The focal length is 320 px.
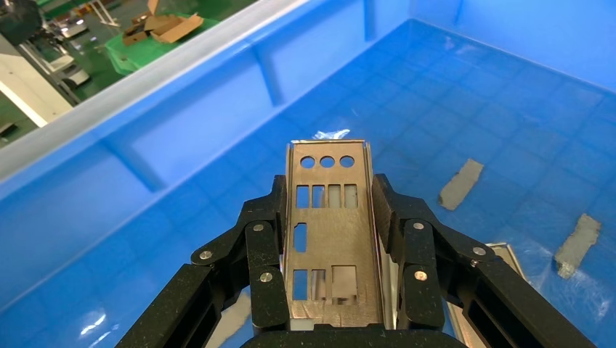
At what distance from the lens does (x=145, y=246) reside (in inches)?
9.37

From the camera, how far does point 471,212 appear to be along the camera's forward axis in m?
0.210

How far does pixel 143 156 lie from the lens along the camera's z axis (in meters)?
0.234

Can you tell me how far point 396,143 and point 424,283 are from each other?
176 mm

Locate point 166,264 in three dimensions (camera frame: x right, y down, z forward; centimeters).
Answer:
(-10.1, 6.2, 22.5)

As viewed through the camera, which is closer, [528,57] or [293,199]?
[293,199]

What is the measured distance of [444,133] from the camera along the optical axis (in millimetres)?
251

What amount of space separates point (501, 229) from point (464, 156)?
2.42 inches

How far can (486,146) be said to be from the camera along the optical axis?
238mm

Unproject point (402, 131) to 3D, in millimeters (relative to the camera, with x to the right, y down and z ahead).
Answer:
(77, -38, 260)

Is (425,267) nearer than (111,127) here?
Yes

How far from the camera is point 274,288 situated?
0.092 metres

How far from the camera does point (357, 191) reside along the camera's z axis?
0.553 ft

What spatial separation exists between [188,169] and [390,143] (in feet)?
0.555

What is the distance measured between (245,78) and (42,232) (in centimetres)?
18.1

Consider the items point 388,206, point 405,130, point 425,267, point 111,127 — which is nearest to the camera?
point 425,267

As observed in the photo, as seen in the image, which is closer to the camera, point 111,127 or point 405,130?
point 111,127

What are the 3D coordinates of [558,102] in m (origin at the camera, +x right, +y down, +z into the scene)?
(0.199, -0.060, 0.249)

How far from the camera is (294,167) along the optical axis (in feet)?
0.588

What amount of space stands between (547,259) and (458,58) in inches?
7.83

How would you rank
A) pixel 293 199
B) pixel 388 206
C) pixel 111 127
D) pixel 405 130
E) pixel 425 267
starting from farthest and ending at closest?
pixel 405 130, pixel 111 127, pixel 293 199, pixel 388 206, pixel 425 267

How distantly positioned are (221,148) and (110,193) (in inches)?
3.61

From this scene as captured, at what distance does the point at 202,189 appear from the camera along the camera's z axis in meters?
0.261
